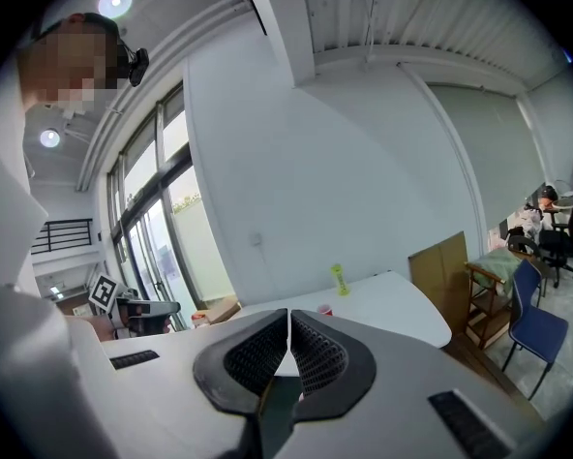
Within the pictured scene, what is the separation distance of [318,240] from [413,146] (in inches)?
41.10

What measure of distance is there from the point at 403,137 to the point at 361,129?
13.23 inches

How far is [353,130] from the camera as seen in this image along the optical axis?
3.020 ft

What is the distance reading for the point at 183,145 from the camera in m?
1.518

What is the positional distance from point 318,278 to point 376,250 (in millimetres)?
457

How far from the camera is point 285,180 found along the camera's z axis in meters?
1.041

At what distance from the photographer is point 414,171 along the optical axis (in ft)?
2.727

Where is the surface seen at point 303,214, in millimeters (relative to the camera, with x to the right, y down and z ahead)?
(118, -105, 1018)

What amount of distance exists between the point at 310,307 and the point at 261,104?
160.4cm

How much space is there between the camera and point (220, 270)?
151.0 centimetres

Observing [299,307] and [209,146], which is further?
[209,146]

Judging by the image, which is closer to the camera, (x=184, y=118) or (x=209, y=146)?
(x=209, y=146)

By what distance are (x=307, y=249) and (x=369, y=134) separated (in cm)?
97.6

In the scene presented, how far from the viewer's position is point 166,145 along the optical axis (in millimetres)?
1751

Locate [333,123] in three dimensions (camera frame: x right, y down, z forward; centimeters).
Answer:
(34.8, -80.5, 95.1)

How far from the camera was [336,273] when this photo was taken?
0.718m

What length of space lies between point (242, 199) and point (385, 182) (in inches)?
41.87

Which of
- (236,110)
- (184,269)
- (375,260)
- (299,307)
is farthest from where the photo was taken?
(184,269)

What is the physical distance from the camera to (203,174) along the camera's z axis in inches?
46.86

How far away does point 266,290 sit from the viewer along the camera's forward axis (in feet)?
3.582

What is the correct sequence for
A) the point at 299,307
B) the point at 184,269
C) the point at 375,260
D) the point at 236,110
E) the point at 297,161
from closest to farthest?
the point at 299,307 → the point at 375,260 → the point at 297,161 → the point at 236,110 → the point at 184,269

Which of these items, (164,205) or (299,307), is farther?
(164,205)

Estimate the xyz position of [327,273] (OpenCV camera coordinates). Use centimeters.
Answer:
(29.2, 31.2, 99.0)
